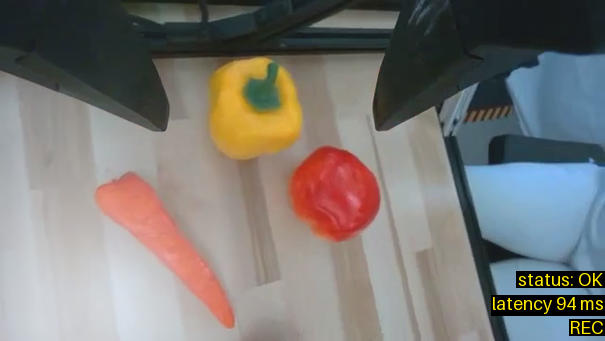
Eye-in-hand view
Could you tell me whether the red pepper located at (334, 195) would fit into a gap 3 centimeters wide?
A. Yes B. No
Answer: B
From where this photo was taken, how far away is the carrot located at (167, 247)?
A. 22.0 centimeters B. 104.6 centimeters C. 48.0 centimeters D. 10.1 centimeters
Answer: A
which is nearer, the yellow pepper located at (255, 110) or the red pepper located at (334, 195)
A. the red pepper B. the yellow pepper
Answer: B
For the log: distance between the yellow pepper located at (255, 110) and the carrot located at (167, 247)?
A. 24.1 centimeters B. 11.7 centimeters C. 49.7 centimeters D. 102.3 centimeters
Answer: B
